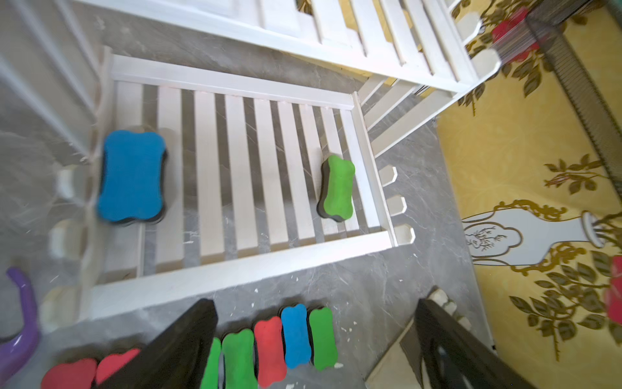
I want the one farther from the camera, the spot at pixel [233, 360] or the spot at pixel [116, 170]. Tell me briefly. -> My answer is the spot at pixel [233, 360].
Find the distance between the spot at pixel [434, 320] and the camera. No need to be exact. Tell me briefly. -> Somewhere near 8 cm.
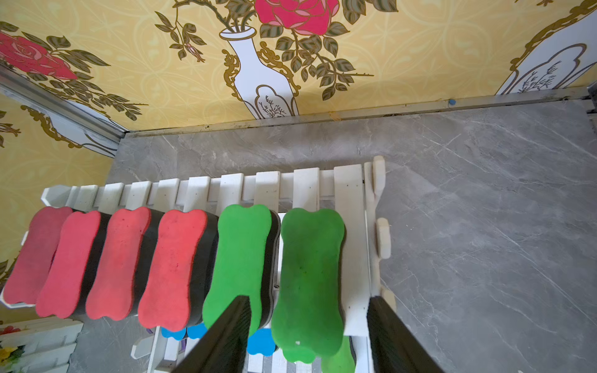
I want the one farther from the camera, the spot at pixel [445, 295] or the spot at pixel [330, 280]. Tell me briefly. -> My answer is the spot at pixel [445, 295].
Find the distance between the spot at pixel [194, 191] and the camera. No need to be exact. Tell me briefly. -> Somewhere near 18 cm.
